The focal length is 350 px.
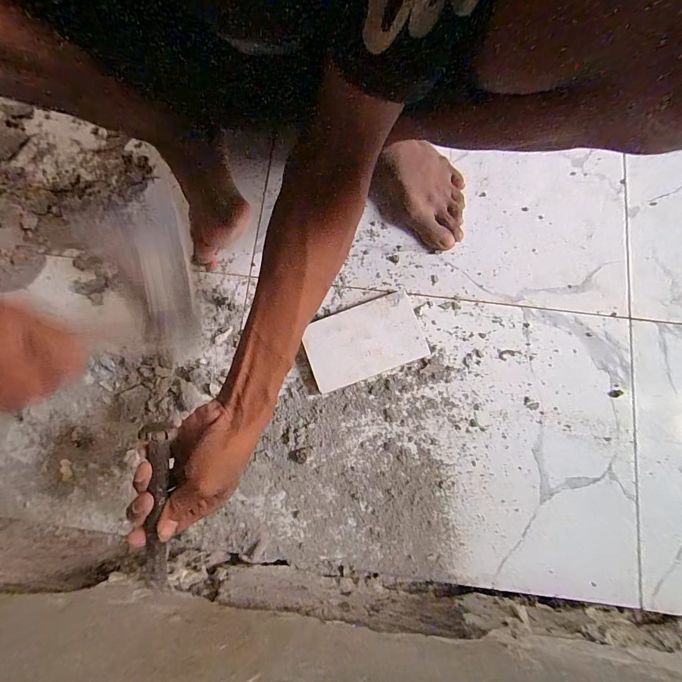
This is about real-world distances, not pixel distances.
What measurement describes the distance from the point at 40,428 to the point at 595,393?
2.218ft

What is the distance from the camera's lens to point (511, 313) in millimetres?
450

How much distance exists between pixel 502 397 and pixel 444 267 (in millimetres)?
181

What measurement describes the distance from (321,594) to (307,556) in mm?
46

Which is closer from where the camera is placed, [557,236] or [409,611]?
[409,611]

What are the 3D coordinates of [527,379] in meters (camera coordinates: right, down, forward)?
(0.229, 0.047, 0.432)

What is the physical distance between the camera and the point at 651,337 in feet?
1.41

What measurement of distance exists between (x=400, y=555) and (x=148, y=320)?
1.377 ft

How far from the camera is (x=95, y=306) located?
1.498ft

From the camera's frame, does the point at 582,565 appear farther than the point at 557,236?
No

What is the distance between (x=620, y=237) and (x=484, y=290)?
0.19 m

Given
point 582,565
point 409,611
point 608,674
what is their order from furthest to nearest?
point 582,565 → point 409,611 → point 608,674

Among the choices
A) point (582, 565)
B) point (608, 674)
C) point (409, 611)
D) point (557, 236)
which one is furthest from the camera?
point (557, 236)

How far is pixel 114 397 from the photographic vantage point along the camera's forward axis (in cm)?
43.7

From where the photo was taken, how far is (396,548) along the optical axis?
400 millimetres

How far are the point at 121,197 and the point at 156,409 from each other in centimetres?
30.1

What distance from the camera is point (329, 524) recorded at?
1.334ft

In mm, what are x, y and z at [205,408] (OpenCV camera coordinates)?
(-123, 61, 318)

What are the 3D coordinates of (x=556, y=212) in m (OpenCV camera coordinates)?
(0.292, -0.174, 0.475)

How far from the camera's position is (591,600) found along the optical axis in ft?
1.26

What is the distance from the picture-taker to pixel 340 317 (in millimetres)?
446

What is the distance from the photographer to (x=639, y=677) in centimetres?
27.4
